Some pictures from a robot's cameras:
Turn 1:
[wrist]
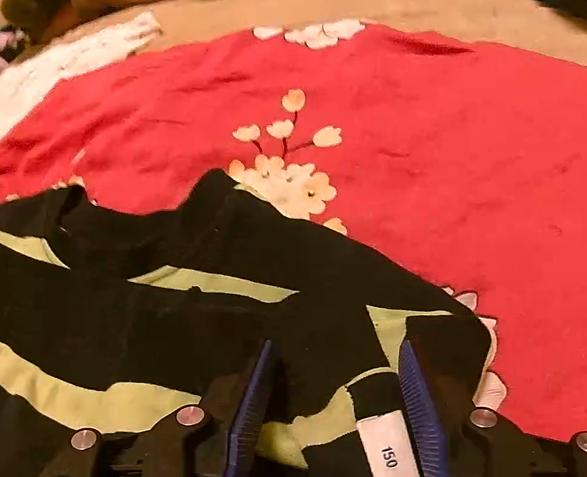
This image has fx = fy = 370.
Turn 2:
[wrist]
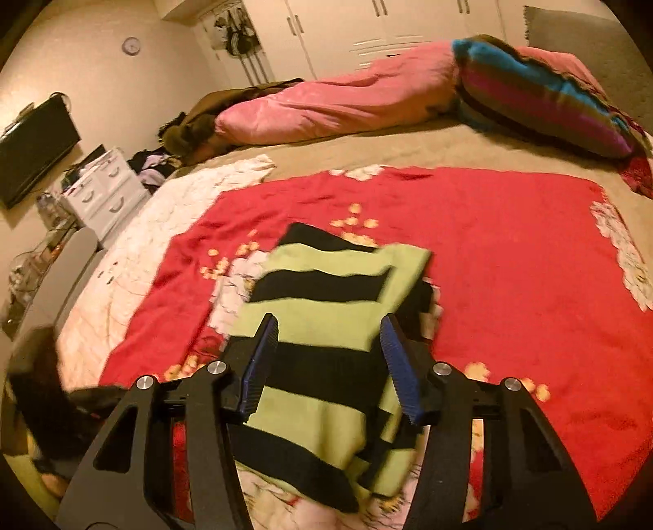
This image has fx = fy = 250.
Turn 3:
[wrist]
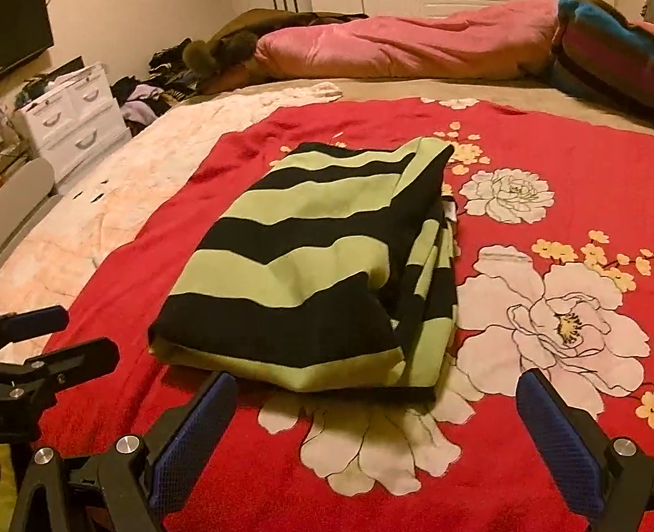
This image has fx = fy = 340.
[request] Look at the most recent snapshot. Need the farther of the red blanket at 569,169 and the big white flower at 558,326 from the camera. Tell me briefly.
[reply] The red blanket is more distant.
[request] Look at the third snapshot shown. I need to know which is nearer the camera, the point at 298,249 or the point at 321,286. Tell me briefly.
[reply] the point at 321,286
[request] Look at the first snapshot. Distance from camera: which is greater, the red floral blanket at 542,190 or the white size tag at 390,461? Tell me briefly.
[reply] Looks like the red floral blanket.
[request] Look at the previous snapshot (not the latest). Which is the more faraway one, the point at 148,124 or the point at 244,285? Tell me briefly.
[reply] the point at 148,124
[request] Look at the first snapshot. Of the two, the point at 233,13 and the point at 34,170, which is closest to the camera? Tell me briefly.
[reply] Pretty sure it's the point at 34,170.
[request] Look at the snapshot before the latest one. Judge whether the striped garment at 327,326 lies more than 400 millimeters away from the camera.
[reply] no
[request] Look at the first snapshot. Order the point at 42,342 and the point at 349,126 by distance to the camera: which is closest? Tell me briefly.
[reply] Closer: the point at 42,342
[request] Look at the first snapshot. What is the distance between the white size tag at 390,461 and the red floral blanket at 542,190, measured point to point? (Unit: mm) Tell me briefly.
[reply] Estimated: 155 millimeters.
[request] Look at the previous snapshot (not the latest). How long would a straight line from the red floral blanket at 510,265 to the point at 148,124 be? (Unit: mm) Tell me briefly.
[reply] I get 2647 millimeters.
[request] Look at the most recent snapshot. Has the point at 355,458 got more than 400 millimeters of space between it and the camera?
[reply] no
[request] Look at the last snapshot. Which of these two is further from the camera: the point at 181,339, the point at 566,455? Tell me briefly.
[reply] My answer is the point at 181,339.
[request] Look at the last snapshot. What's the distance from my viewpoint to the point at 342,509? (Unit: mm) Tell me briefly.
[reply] I'd estimate 154 millimeters.
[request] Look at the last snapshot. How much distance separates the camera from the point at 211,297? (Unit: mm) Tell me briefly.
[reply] Somewhere near 230 millimeters.
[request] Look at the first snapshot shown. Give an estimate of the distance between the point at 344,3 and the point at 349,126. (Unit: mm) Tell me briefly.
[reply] It comes to 283 millimeters.
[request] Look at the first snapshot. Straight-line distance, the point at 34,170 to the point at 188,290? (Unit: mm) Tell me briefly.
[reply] It comes to 242 millimeters.
